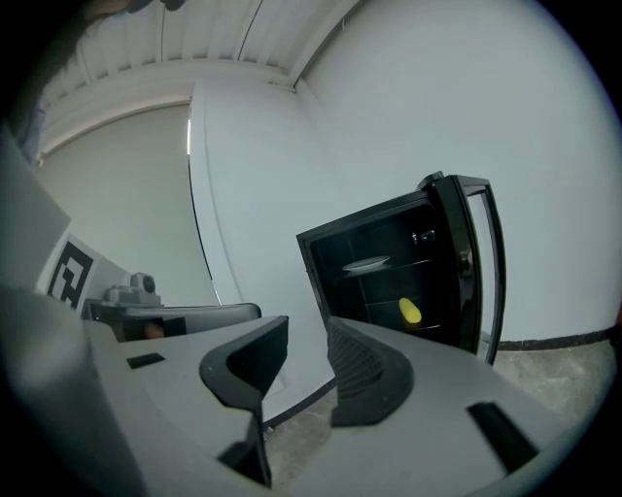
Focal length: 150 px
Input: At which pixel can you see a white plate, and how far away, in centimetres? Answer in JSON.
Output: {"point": [365, 264], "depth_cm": 50}
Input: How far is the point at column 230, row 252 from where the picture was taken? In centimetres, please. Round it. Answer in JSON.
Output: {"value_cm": 68}
